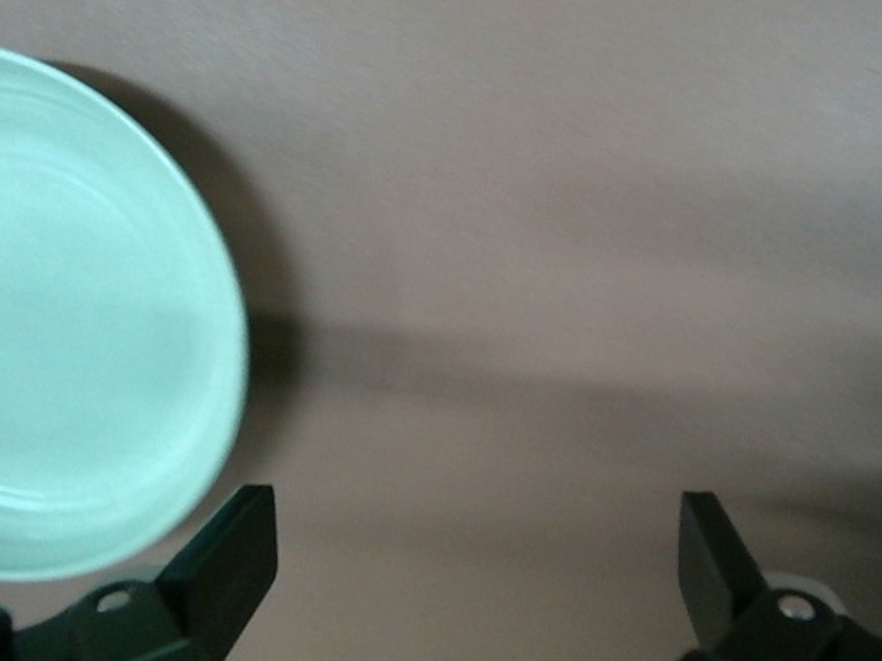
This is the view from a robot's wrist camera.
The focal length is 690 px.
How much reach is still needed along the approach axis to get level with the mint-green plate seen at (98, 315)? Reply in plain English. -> Along where the gripper points, the separation between its tips and the mint-green plate is 10.0 cm.
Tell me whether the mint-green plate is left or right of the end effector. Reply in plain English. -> The side of the gripper that the mint-green plate is on is the left.
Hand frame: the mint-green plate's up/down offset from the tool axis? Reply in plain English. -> In the wrist camera image, the vertical offset of the mint-green plate from the gripper's pointing line is 3.6 cm up.
